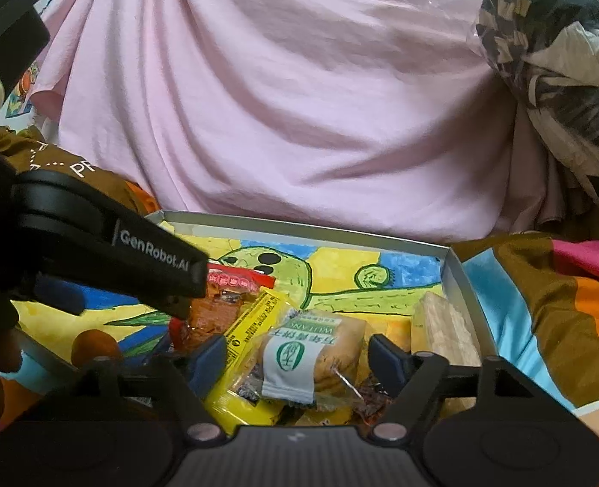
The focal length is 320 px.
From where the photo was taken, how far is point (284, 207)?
391mm

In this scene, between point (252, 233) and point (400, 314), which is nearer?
point (400, 314)

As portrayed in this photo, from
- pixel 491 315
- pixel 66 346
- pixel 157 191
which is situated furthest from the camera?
pixel 157 191

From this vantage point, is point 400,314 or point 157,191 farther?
point 157,191

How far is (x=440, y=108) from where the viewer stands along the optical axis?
40.3cm

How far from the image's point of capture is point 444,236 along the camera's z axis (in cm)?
37.5

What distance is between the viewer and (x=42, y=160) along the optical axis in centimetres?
28.4

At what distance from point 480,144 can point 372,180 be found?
0.653 ft

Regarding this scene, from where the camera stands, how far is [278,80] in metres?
0.421

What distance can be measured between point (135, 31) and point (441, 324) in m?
0.575

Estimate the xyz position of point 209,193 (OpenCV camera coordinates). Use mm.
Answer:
(-119, -68, 409)

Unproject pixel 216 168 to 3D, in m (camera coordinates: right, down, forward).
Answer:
(-0.110, -0.100, 0.404)

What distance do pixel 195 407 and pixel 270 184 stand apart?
1.154 feet

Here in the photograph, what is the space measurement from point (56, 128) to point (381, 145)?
2.115 ft

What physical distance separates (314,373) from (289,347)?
0.050 ft

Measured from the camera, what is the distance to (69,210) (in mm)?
73

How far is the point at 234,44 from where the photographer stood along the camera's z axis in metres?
0.418

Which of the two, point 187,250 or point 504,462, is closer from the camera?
point 504,462

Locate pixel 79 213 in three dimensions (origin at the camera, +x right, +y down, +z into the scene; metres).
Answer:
(-0.063, -0.010, 0.076)

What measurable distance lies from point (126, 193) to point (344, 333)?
32.9 cm

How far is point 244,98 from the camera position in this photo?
427 millimetres

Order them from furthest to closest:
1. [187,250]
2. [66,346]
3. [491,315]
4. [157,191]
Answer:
[157,191] > [491,315] > [66,346] > [187,250]

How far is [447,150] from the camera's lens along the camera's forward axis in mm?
424
